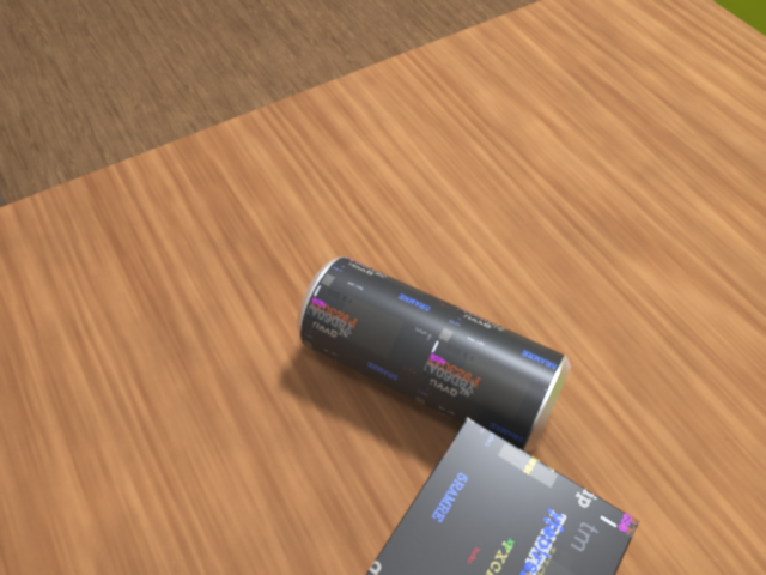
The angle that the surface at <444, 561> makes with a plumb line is 90 degrees.
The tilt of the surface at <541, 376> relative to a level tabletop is 2 degrees.
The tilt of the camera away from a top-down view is 34 degrees.
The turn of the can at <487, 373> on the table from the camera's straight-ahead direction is 61 degrees.
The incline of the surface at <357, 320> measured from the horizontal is 32 degrees.
